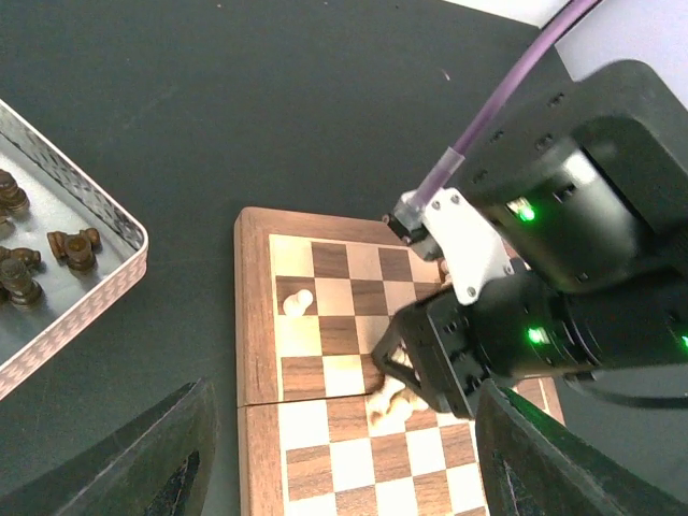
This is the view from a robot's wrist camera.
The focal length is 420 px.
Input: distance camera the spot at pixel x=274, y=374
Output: About 28.0 centimetres from the camera.
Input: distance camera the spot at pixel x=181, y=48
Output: About 37.5 centimetres from the camera.
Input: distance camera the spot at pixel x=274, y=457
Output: About 26.2 centimetres from the camera.
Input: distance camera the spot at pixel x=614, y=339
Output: About 17.2 centimetres from the camera.
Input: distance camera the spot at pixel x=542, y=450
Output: About 6.4 centimetres from the camera.
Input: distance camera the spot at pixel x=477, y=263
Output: About 24.0 centimetres from the camera.
